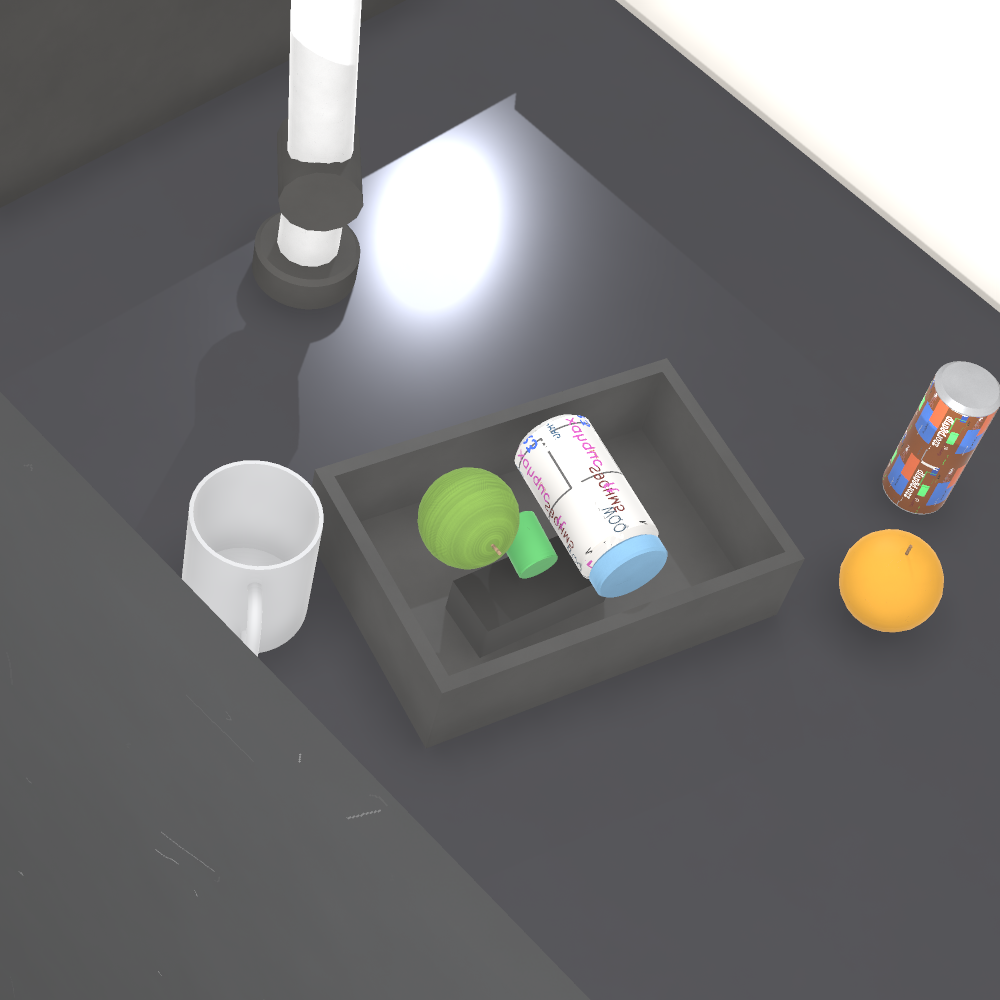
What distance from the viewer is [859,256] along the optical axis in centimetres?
189.1

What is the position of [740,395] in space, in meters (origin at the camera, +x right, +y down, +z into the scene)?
(0.195, -0.085, 1.774)

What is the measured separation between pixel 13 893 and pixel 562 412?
606mm

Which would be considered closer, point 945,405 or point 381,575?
point 381,575

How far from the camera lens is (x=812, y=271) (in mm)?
1871

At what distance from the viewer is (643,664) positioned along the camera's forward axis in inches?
63.04

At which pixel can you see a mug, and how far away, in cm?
[254, 533], 158.3 cm

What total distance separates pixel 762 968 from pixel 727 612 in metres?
0.265

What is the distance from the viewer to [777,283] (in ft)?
6.086

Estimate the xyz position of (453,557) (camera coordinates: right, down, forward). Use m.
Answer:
(-0.032, 0.040, 1.523)

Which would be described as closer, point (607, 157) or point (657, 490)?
point (657, 490)

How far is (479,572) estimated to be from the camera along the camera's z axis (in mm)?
1579

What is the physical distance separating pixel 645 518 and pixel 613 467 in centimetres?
4.7

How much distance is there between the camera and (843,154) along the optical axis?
1950mm

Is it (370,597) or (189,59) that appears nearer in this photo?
(370,597)

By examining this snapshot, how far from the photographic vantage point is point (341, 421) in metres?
1.687

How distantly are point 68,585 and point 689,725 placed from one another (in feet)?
2.432

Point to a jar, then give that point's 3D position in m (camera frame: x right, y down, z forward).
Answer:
(590, 505), at (0.064, 0.004, 1.556)

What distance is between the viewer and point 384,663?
155.3 centimetres
